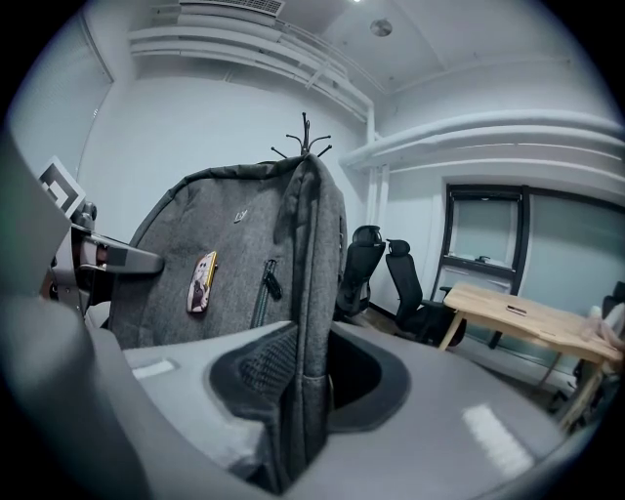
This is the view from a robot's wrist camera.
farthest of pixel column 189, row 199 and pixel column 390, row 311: Pixel column 390, row 311
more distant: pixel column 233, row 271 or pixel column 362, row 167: Pixel column 362, row 167
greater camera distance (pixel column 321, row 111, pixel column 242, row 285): Pixel column 321, row 111
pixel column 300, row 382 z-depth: 8cm
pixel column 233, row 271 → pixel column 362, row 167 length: 220cm
